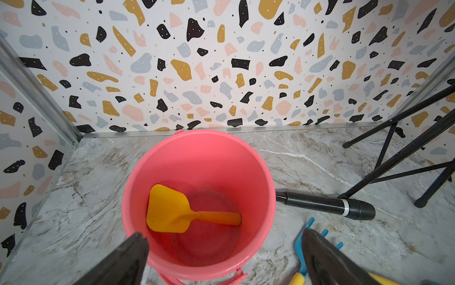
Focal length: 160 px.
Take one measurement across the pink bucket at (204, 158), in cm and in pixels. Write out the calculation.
True size ~ 19.6 cm
Opposite edges: (121, 207), (275, 207)
Apparent size = 275 - 121 = 154 px
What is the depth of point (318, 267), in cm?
7.9
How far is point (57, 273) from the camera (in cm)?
29.3
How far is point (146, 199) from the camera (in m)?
0.253
